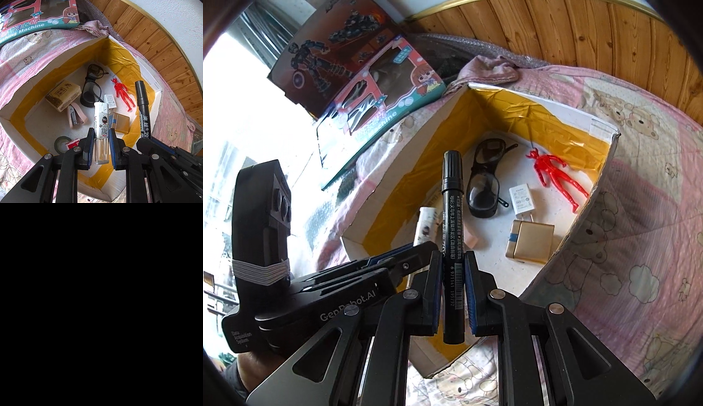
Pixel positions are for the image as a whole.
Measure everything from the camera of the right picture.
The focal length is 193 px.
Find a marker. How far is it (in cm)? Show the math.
Location: (453, 219)
Opposite edges: (442, 247), (463, 247)
Size in pixels = 463 - 442 = 21 px
Actual size ~ 1.3 cm
Depth = focal length * actual size / size in pixels = 193 * 1.3 / 21 = 11.9 cm
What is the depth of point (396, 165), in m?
0.260
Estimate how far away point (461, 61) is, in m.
0.458
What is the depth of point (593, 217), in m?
0.214
